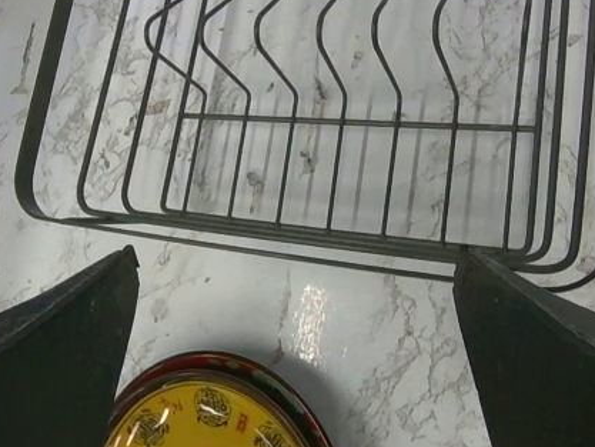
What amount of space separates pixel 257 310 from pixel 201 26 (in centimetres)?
19.4

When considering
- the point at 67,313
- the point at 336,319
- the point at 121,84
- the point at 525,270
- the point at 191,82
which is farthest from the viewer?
the point at 121,84

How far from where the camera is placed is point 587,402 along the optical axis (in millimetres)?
81

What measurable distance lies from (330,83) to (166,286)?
16.2 cm

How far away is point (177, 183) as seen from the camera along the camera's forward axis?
362mm

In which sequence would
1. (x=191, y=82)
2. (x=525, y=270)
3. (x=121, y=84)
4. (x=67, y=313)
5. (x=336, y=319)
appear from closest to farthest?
1. (x=67, y=313)
2. (x=525, y=270)
3. (x=336, y=319)
4. (x=191, y=82)
5. (x=121, y=84)

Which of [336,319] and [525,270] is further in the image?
[336,319]

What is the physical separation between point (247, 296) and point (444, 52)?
0.183 metres

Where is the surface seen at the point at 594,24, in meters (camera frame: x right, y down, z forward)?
(0.160, -0.107, 0.291)

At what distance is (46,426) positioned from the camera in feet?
0.321

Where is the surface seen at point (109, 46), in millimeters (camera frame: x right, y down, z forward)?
(-138, -130, 401)

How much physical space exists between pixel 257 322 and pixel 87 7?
27.3cm

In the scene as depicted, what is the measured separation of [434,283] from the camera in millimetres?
299

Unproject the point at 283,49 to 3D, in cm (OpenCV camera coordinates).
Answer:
(-0.9, -11.2, 35.2)

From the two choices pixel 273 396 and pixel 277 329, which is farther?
pixel 277 329

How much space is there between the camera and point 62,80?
411 millimetres

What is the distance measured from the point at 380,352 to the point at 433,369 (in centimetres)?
2.9

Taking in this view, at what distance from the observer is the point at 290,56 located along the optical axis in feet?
1.145

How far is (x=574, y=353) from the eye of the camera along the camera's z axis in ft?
0.277

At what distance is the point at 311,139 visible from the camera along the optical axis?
1.099 ft

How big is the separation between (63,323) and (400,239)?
22.8 centimetres

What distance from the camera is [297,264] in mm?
327

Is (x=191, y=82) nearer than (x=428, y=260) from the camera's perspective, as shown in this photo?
No
